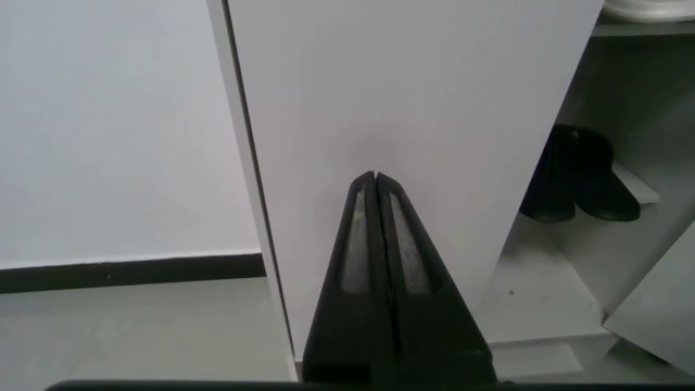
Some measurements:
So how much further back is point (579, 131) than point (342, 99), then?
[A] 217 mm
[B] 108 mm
[A] 217 mm
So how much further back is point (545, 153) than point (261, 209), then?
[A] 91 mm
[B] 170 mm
[B] 170 mm
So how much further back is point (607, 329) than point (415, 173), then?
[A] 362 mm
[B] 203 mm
[B] 203 mm
